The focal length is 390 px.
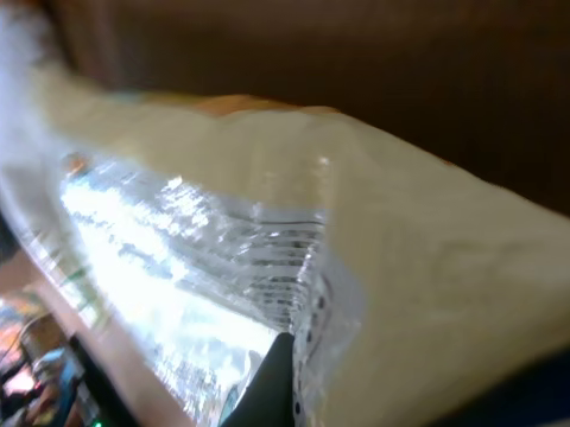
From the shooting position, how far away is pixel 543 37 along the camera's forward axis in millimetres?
60

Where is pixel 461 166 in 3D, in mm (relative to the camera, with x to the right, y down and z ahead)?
(36, -10, 78)

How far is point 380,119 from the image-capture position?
0.088m

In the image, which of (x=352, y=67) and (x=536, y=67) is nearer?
(x=536, y=67)

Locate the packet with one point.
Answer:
(425, 237)

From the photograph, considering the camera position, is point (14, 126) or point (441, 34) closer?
point (441, 34)

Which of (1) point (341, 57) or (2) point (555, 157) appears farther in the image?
(1) point (341, 57)

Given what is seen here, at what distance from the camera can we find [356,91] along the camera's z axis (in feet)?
0.298

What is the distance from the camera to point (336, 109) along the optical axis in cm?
9.7

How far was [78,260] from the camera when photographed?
21.2cm

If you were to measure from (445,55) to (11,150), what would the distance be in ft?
0.733

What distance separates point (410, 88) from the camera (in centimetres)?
8.0

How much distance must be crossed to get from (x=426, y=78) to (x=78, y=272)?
0.206 metres

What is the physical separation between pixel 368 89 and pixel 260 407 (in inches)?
2.73

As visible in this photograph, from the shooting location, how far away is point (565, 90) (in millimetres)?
60

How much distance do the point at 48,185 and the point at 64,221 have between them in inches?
0.92

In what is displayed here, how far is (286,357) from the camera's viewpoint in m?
0.078

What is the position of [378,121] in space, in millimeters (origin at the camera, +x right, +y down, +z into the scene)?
(22, -22, 89)
